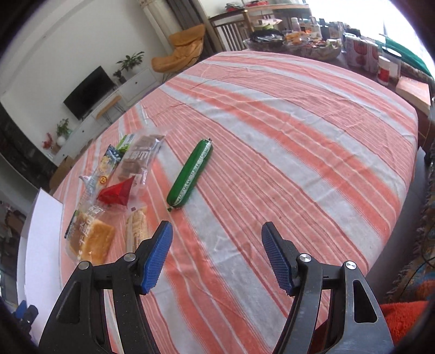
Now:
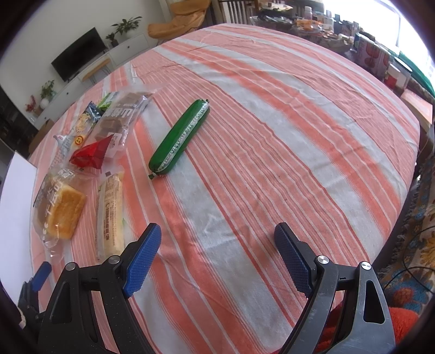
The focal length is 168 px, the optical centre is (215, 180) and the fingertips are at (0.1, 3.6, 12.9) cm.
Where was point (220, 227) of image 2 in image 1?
[226, 245]
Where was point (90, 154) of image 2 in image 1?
[117, 193]
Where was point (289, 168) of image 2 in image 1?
[282, 190]
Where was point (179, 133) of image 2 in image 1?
[189, 171]
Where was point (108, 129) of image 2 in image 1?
[129, 170]
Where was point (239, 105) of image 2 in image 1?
[238, 139]
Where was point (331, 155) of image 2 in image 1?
[321, 170]
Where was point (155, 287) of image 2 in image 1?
[176, 297]
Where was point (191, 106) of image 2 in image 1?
[197, 146]
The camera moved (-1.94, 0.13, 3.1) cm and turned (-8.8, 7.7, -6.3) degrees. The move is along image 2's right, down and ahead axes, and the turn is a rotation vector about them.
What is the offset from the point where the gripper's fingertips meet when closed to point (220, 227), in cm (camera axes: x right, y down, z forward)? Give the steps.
In image 1: (226, 245)
Lens distortion: small
Corrected for the turn = (226, 245) rotated by (8.8, -7.7, 6.3) degrees = (198, 216)
Shift in x = 198 - 220 = -22 px
Pixels from centre = 198 - 215 = -17 px
Depth = (focal length * move right - pixels from centre * move ahead) / shift = (168 * (-1.94) - (-17) * 3.1) / (-22) = (-325.92 - (-52.7)) / (-22) = -273.22 / (-22) = 12.4 cm
Right of the camera = (x - centre x) * depth / focal length = (220 - 215) * 12.4 / 168 = 0.4 cm
Down from the camera = (y - centre y) * depth / focal length = (227 - 180) * 12.4 / 168 = 3.5 cm
Offset = (right, down, depth) - fingertips = (0.4, 3.5, 12.4) - (0.1, 3.6, 12.9) = (0.3, -0.1, -0.5) cm
Is that point where the fingertips would close? yes
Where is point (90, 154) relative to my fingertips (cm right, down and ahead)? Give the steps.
In image 1: (117, 193)
Lens distortion: too large to triangulate
Depth by eye ≈ 15.4 cm
Right of the camera ≈ -14.4 cm
Down from the camera ≈ -2.9 cm
Offset = (right, down, depth) - fingertips = (-14.4, -2.9, 15.4) - (0.1, 3.6, 12.9) = (-14.5, -6.5, 2.5) cm
Is that point where the fingertips would close? no
